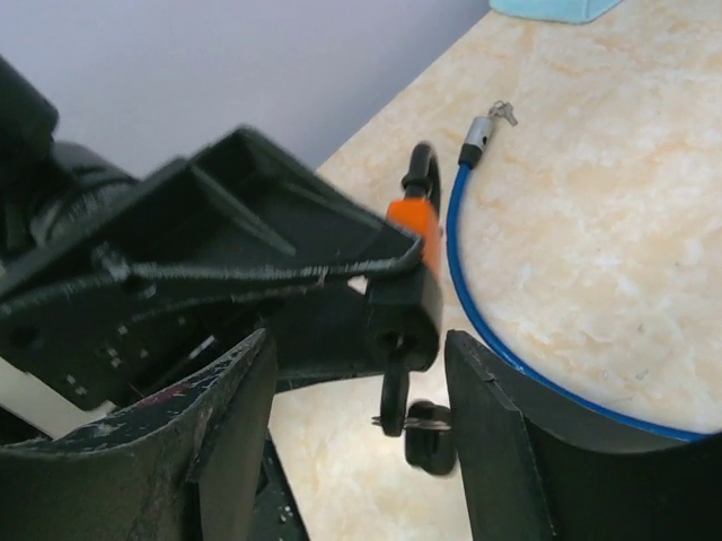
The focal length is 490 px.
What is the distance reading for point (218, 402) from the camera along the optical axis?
0.304 feet

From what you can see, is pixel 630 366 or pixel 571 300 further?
pixel 571 300

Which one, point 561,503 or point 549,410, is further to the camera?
point 549,410

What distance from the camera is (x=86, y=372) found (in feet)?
0.540

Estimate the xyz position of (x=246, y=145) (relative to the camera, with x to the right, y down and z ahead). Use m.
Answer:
(-0.039, -0.043, 0.169)

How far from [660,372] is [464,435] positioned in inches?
12.24

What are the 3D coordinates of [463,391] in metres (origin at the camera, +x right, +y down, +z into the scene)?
(0.026, 0.030, 0.121)

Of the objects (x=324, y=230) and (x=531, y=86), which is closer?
(x=324, y=230)

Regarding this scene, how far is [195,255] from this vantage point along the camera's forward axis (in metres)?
0.148

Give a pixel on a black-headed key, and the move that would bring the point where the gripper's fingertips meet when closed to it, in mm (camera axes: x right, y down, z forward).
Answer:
(394, 389), offset (10, 15, 1)

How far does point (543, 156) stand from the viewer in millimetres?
513

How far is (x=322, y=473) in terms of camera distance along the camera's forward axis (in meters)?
0.467

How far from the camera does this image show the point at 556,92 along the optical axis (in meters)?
0.546

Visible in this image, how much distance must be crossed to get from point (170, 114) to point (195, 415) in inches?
25.00

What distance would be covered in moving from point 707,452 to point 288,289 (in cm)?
11.2

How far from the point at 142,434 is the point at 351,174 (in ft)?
2.032

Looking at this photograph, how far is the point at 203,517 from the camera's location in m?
0.083

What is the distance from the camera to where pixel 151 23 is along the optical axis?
0.569 meters
